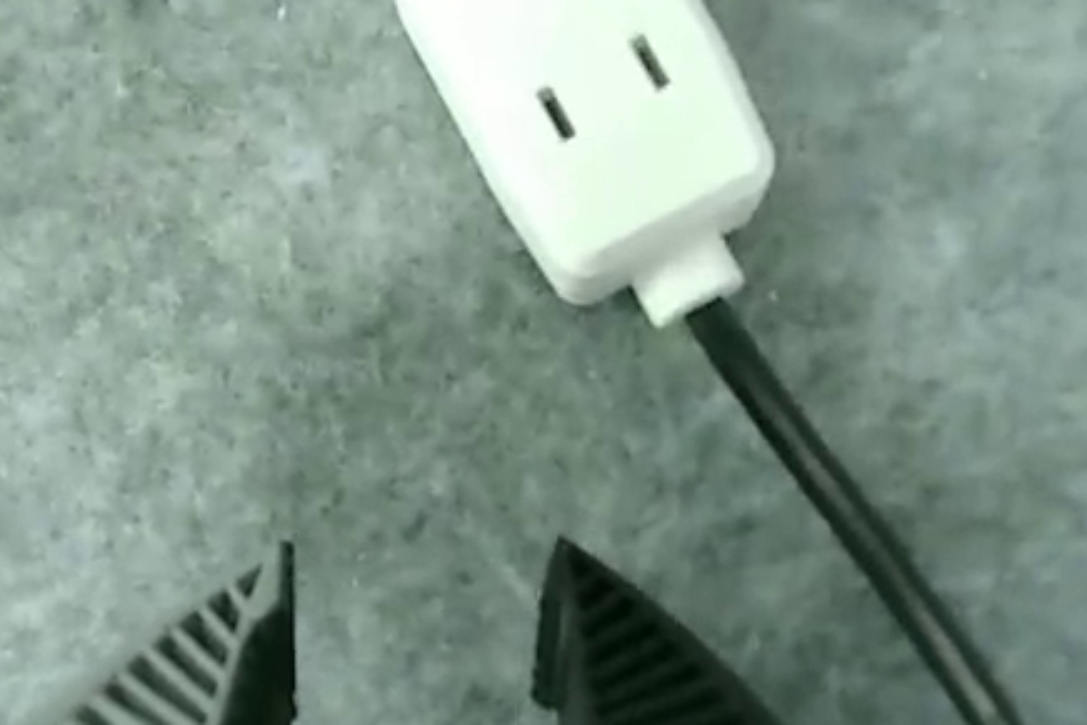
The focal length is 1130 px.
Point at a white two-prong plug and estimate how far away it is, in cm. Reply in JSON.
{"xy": [578, 61], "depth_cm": 13.2}
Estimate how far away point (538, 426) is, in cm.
14.8
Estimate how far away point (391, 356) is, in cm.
15.2
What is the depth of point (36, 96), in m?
0.164
